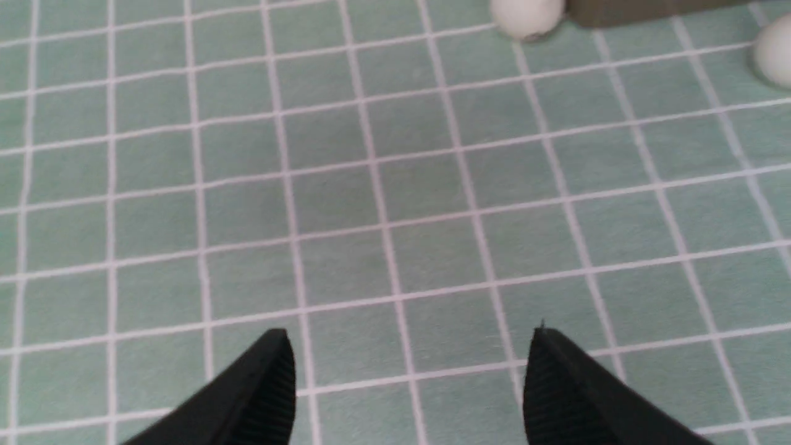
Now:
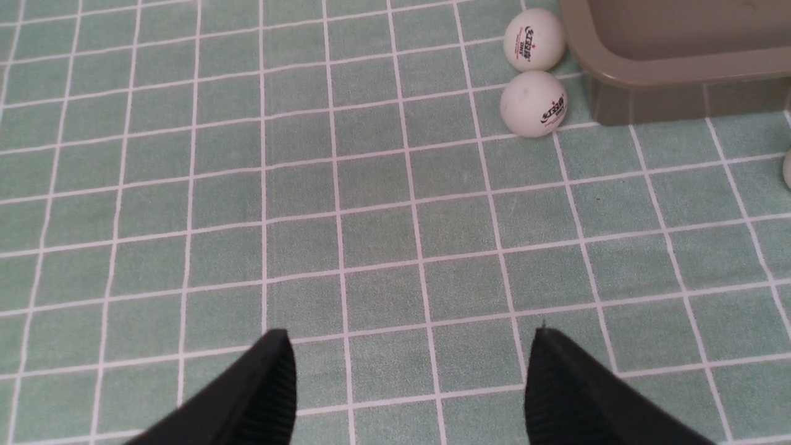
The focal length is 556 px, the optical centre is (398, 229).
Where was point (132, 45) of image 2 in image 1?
out of view
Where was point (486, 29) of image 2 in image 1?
out of view
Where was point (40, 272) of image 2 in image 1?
out of view
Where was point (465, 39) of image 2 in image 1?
out of view
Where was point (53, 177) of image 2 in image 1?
out of view
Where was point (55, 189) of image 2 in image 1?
out of view
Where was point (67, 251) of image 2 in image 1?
out of view
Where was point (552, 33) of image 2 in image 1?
out of view
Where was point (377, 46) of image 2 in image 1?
out of view
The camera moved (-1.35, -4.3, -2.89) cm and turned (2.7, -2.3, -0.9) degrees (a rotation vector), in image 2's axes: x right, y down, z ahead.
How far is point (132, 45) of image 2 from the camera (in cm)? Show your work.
Match in image 1: out of view, so can't triangulate
Depth by eye ≈ 41.6 cm
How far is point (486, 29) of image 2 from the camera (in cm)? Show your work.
Match in image 1: out of view, so can't triangulate
Depth by eye ≈ 39.5 cm
